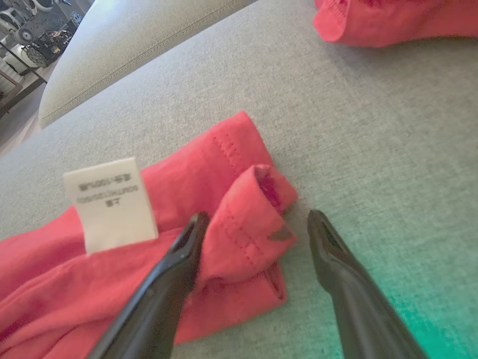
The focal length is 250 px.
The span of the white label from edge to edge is 27 mm.
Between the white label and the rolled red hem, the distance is 57 mm.
